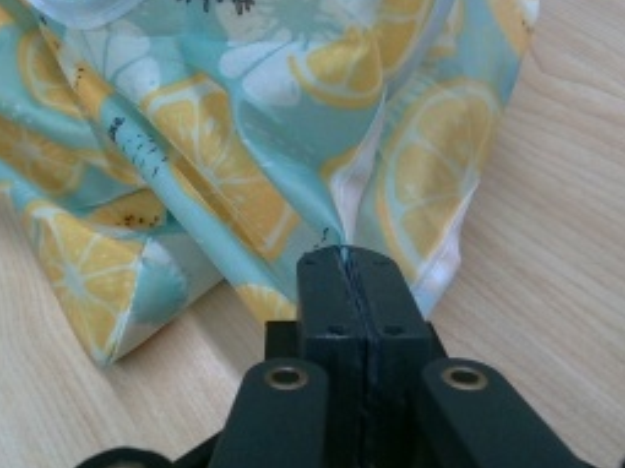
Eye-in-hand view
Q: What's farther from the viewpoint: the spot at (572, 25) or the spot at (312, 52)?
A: spot at (572, 25)
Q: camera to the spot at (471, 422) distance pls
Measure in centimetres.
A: 6.1
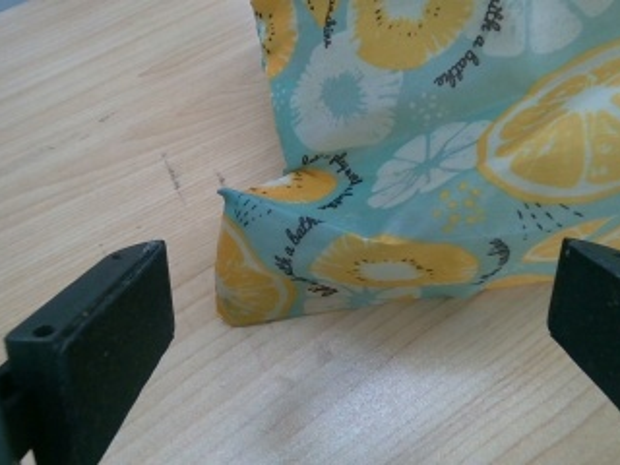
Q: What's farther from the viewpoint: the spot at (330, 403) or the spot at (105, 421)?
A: spot at (330, 403)
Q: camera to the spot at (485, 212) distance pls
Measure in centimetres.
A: 12.9
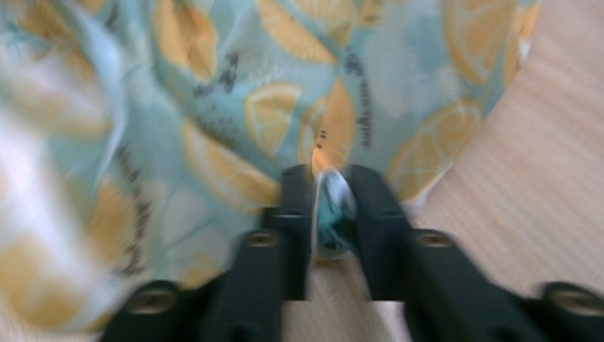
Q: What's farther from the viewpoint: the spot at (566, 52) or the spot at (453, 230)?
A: spot at (566, 52)
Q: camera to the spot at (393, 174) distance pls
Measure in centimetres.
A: 10.3
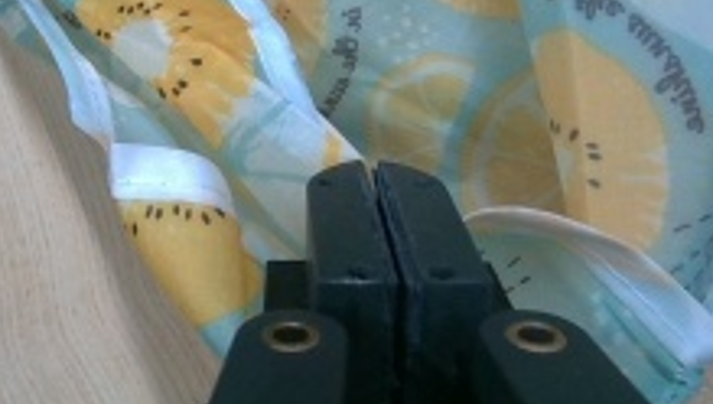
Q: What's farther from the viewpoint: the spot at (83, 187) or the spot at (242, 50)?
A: spot at (83, 187)
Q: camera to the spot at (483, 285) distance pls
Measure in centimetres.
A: 8.0
